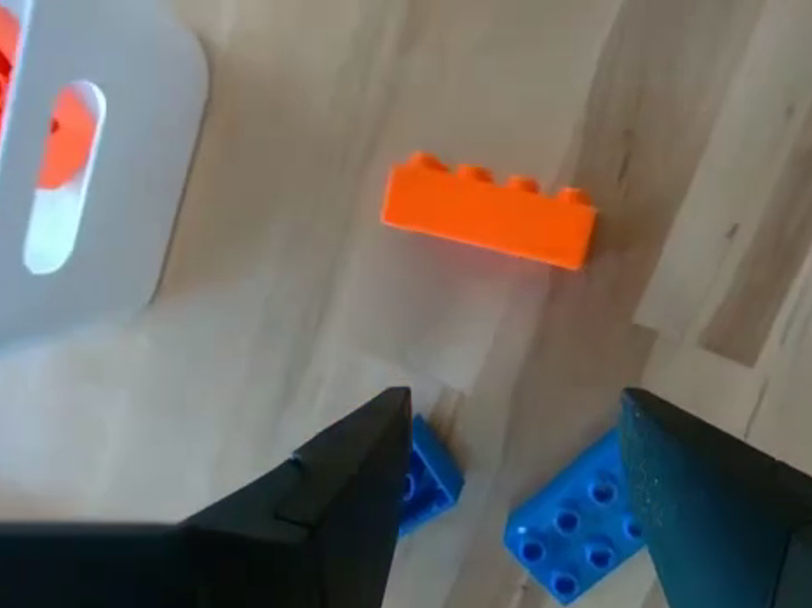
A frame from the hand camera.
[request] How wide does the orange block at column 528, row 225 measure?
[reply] about 1.9 cm
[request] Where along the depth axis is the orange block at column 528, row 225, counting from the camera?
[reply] about 17.3 cm
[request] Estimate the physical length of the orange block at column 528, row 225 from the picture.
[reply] about 6.5 cm
